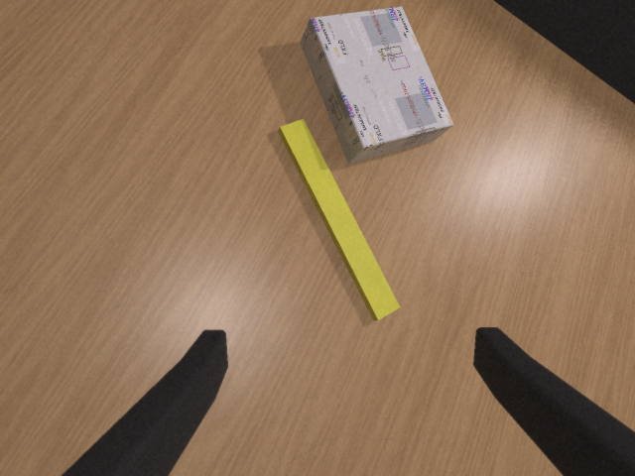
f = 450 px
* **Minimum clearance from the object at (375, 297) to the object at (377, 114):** 2 centimetres
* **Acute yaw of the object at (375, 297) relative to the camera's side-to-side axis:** 62 deg
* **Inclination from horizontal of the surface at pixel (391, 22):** 0 deg
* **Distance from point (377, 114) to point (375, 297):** 12 centimetres
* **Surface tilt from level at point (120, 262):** 0 deg
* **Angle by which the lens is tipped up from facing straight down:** 23 deg
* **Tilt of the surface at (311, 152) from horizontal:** 0 deg
